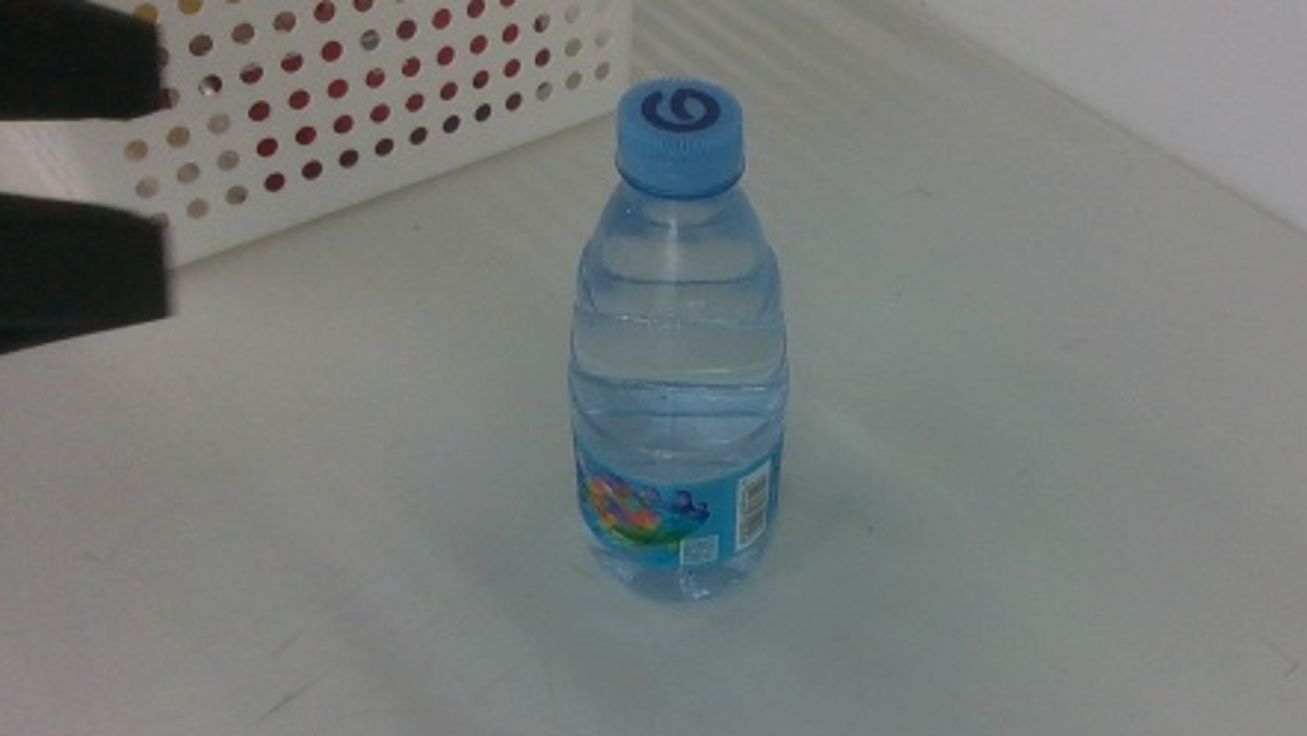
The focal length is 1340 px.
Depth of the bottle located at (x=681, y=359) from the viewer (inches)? It's 13.9in away.
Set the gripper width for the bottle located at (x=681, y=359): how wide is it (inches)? Looks like 2.3in.
